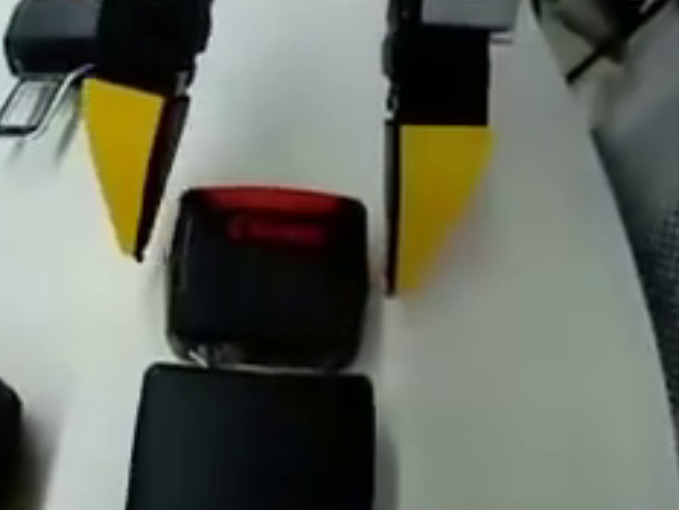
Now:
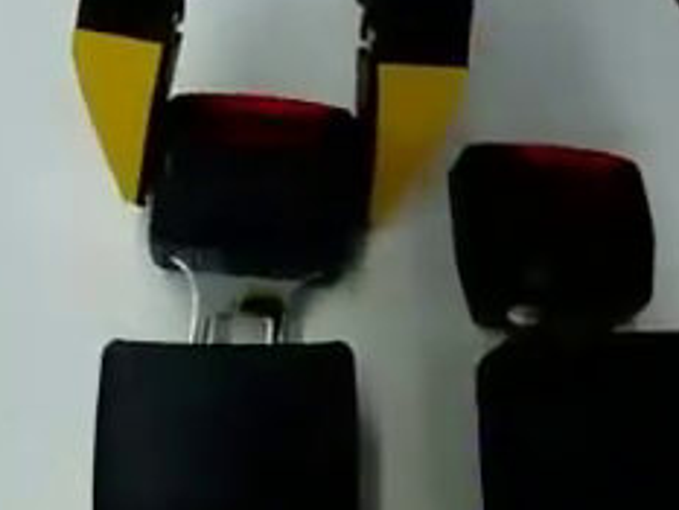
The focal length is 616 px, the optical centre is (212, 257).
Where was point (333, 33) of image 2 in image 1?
hidden
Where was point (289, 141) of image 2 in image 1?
moved
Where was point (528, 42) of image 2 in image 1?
[338, 92]
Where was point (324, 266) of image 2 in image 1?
moved
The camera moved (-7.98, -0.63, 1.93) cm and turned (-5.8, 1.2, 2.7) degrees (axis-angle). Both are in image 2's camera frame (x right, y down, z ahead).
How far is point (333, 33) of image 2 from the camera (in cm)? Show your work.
In image 1: hidden, so can't triangulate
Depth by eye ≈ 20.4 cm
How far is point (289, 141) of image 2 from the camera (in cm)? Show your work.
In image 1: it moved, so can't triangulate
Depth by eye ≈ 15.1 cm
